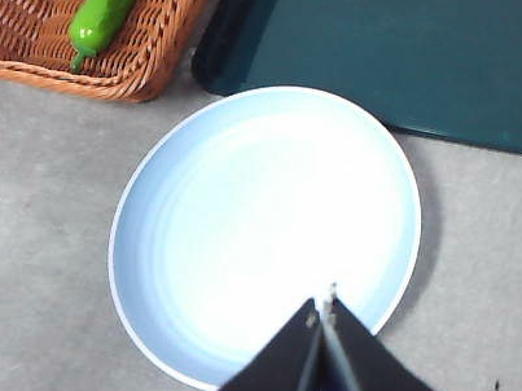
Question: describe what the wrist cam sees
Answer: A round, pale dish sits in the middle of a grey surface, with the dark gripper tips reaching in from the bottom edge. A woven basket holding something green and glossy that looks like a pepper is at the top left. A dark green, flat item with a rounded corner is at the top right.

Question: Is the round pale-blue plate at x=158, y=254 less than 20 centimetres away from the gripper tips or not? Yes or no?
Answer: No.

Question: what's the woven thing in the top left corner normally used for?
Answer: It's a basket, normally used for holding or carrying things like fruit and vegetables.

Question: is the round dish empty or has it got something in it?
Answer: Empty

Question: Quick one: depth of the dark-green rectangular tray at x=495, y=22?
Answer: Approximately 39.9 centimetres.

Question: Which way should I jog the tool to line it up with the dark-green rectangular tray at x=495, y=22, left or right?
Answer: Right.

